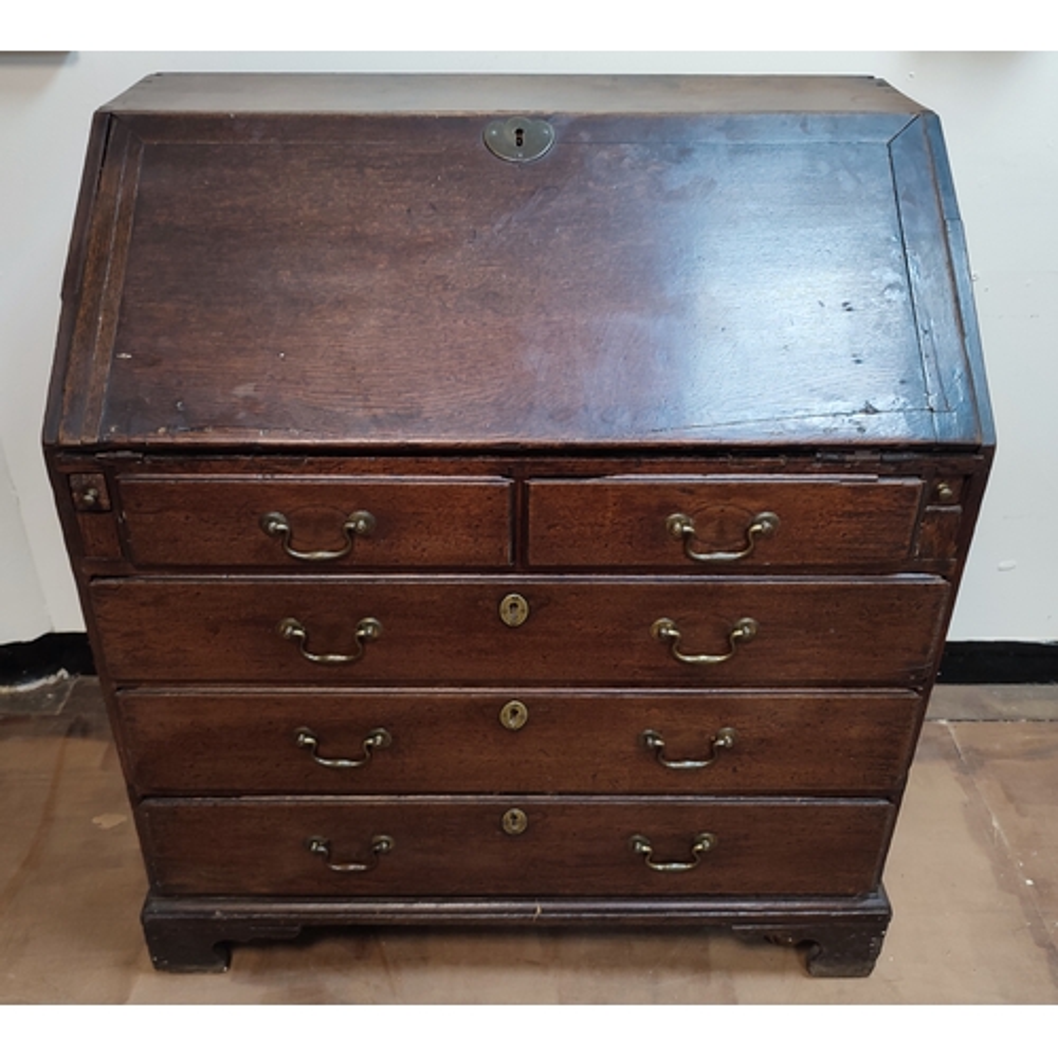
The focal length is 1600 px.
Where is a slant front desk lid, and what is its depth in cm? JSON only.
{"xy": [517, 265], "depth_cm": 160.0}
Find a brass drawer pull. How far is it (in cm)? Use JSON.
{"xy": [350, 532], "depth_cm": 156.2}
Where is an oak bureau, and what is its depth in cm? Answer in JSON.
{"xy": [515, 494], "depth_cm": 155.6}
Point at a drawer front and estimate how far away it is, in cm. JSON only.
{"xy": [530, 646], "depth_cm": 164.7}
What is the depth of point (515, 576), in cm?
160.6
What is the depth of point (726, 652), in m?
1.648
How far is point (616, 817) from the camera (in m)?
1.778
